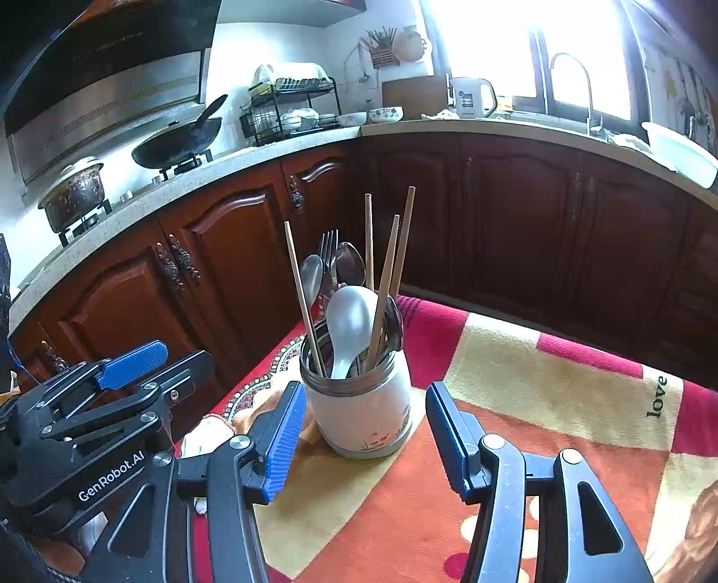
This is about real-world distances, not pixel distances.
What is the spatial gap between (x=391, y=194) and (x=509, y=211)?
45.7 cm

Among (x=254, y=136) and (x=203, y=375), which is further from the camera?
(x=254, y=136)

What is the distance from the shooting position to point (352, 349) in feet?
0.786

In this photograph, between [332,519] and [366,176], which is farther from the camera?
[366,176]

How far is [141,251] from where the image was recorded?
0.481 meters

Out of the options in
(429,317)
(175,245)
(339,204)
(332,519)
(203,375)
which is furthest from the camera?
(339,204)

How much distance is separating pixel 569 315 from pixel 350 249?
976 millimetres

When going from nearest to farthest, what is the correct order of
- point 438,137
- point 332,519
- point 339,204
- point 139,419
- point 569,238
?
1. point 139,419
2. point 332,519
3. point 569,238
4. point 438,137
5. point 339,204

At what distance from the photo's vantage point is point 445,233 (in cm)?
97.6

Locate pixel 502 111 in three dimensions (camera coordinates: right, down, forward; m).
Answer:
(0.660, -0.973, 0.899)

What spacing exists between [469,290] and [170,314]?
105.4cm

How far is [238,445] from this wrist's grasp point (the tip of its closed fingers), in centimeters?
6.9

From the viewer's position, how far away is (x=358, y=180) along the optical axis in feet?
3.310

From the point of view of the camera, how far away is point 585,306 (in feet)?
2.460

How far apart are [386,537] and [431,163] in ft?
3.265

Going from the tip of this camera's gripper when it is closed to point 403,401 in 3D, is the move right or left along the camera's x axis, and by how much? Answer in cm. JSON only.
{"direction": "right", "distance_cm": 3.7}

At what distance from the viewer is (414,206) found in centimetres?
98.2

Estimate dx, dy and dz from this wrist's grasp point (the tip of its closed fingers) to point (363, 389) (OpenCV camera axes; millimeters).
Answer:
(0, 17, 73)

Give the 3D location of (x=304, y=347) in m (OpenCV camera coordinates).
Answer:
(-0.051, 0.026, 0.241)

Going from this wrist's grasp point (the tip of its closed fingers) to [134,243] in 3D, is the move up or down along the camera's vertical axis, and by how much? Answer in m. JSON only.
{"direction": "up", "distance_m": 0.210}

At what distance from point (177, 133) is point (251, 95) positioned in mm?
628

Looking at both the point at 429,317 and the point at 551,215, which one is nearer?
the point at 429,317

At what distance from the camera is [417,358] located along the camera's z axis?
33.9 cm

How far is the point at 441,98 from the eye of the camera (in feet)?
3.309

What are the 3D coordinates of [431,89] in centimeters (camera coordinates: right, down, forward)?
(35.5, -115.7, 100.7)

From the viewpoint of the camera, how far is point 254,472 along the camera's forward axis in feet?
0.219

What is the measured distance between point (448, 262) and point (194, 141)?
1010 mm
